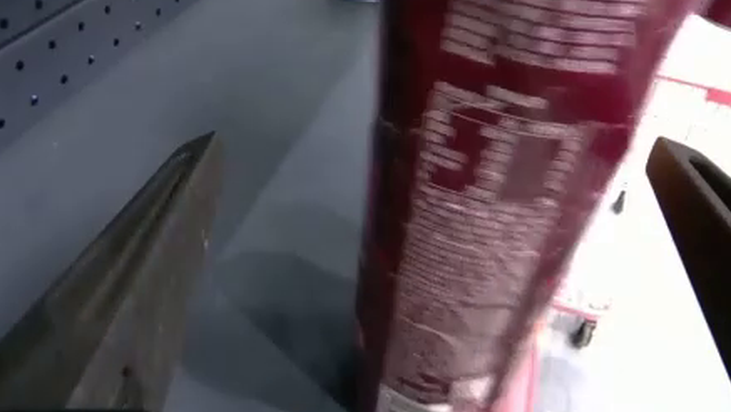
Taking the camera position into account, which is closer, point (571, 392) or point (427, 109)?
point (427, 109)

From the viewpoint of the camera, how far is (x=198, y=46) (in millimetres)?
414

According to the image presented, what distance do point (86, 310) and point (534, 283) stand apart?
10.3 centimetres

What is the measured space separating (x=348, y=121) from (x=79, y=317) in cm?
29.0

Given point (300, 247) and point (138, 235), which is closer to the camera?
point (138, 235)

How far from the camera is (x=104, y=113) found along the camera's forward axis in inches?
13.94

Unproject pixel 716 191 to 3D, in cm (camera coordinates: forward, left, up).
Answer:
(10.2, -6.8, 0.3)

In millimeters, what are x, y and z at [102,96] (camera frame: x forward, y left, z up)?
(367, 172, 72)

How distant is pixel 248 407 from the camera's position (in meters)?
0.230

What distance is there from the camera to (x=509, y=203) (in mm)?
117

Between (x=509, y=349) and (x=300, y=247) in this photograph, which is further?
(x=300, y=247)

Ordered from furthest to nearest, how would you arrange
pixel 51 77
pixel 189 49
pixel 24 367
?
1. pixel 189 49
2. pixel 51 77
3. pixel 24 367

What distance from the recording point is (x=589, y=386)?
264 mm

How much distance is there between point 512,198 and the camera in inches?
4.56

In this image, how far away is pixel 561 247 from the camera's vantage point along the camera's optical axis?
131mm

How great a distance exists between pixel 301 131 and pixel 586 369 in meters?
0.212

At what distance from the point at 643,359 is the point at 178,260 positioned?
0.845 ft

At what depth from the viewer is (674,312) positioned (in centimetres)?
29.8

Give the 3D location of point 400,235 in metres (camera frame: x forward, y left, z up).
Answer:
(0.136, -0.009, -0.007)

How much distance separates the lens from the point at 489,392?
183 millimetres

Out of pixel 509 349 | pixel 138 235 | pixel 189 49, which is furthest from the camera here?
pixel 189 49

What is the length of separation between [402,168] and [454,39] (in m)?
0.035

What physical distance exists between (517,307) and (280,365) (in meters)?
0.130
